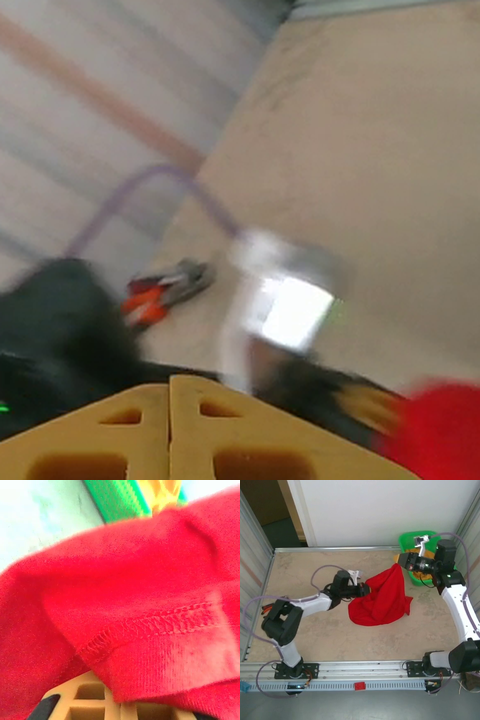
am i right that the point at (x=338, y=322) is further from camera than the point at (x=357, y=27)
Reply YES or NO.
Answer:
NO
I'd like the distance from the camera to the point at (x=384, y=45).
Answer:
Around 708mm.
What depth would a depth sensor at the camera report for the point at (x=100, y=322)?
Answer:
288mm or so.
Are the camera and the point at (x=426, y=110) separated by more than 400mm? Reply YES or NO.
Answer:
YES
What distance is there between the point at (x=100, y=322) and the point at (x=426, y=110)?
Answer:
It comes to 437mm.
Order the point at (x=290, y=53) and the point at (x=251, y=439) by distance to the camera: which is closest?
Answer:
The point at (x=251, y=439) is closer.
